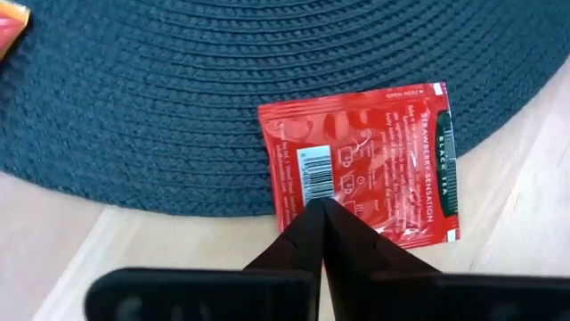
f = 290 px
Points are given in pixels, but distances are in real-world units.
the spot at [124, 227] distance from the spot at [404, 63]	120 millimeters
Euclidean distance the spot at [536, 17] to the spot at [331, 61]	91 millimeters
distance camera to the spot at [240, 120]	103 millimeters
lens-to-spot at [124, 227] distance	99 millimeters
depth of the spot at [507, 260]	115 millimeters
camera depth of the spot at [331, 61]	109 millimeters
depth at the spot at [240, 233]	103 millimeters
